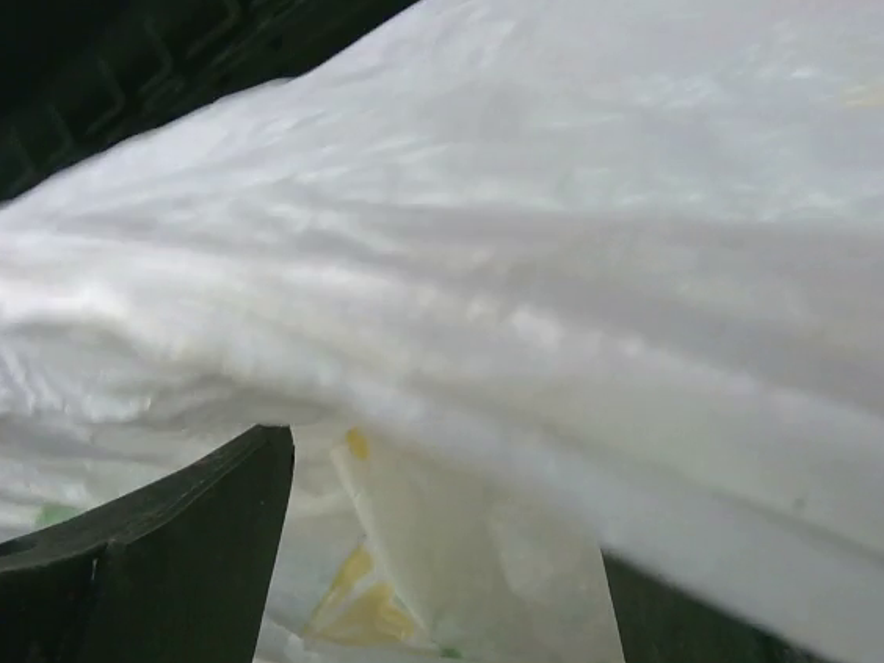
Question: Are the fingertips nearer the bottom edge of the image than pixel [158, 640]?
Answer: no

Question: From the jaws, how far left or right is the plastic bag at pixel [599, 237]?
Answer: right: 4.1cm

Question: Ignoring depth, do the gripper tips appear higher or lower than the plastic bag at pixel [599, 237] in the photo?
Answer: lower

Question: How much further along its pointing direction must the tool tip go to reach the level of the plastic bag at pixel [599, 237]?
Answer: 4.1cm

